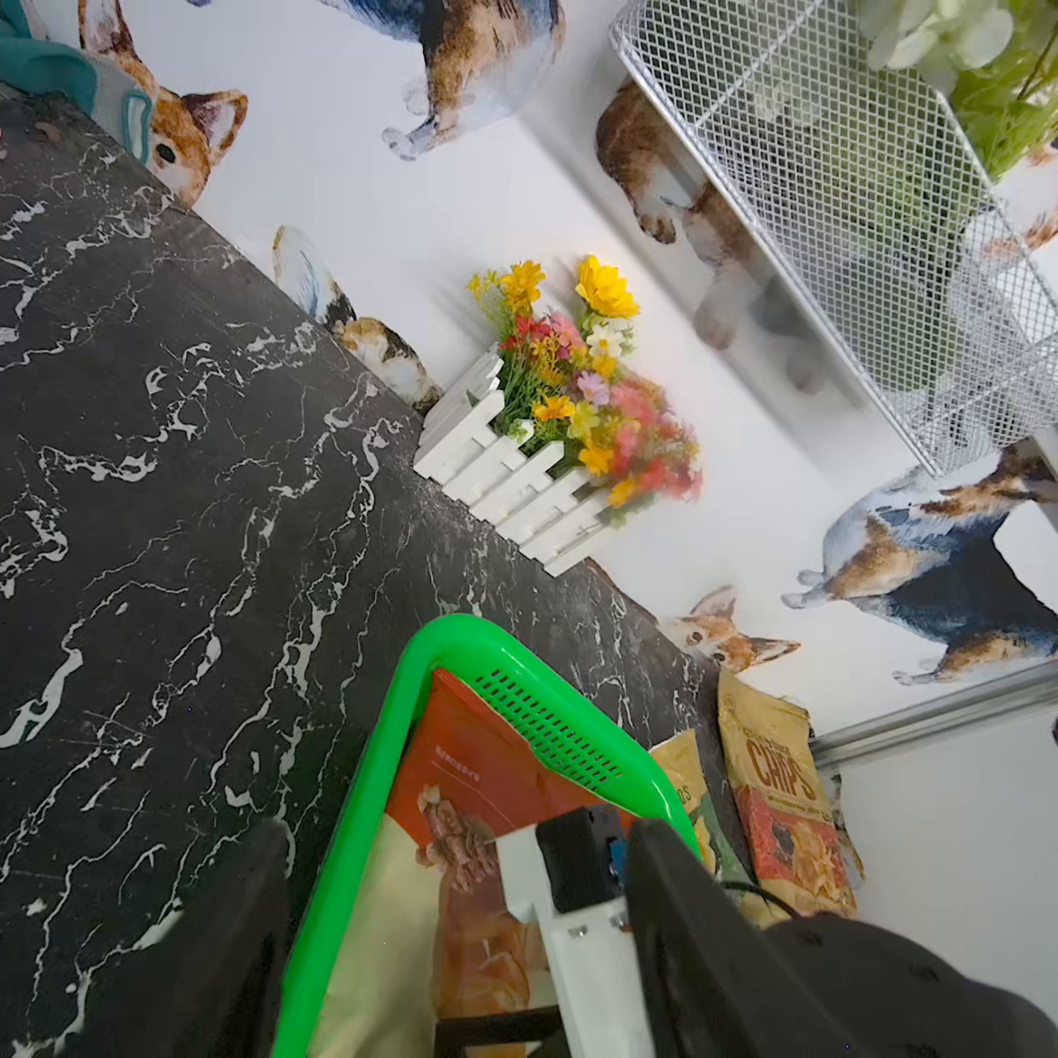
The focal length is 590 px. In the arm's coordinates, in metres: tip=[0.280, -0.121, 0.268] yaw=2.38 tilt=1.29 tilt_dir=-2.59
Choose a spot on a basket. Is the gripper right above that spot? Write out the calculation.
Basket: pixel (582, 743)
Where the gripper would land: (43, 989)
Error right in the image ≈ 0.261 m
Error up in the image ≈ 0.137 m
Image right, in the arm's axes = (cos(yaw), sin(yaw)) = (cos(2.38), sin(2.38)) = (-0.724, 0.690)
Image up, in the arm's axes = (-sin(yaw), cos(yaw)) = (-0.690, -0.724)
Move = error right * image right + error up * image up = 0.261 * (-0.724, 0.690) + 0.137 * (-0.690, -0.724) = (-0.283, 0.081) m
Goal = tip + move = (0.280, -0.121) + (-0.283, 0.081) = (-0.003, -0.040) m
Length of the move = sqrt((-0.283)^2 + 0.081^2) = 0.294 m
Lined up (within 0.02 m)? 0.294 >= 0.02, so no
